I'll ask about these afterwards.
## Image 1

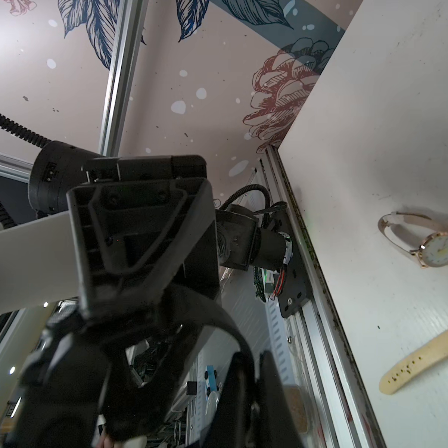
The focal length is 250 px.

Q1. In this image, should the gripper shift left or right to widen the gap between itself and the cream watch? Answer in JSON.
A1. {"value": "left"}

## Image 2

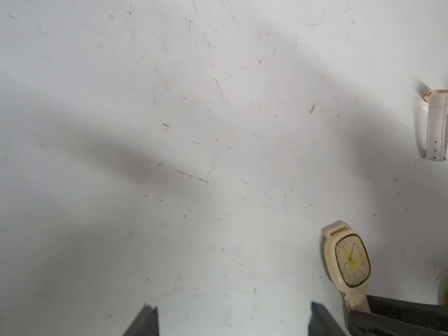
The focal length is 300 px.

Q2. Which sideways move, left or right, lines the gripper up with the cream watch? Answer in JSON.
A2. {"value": "right"}

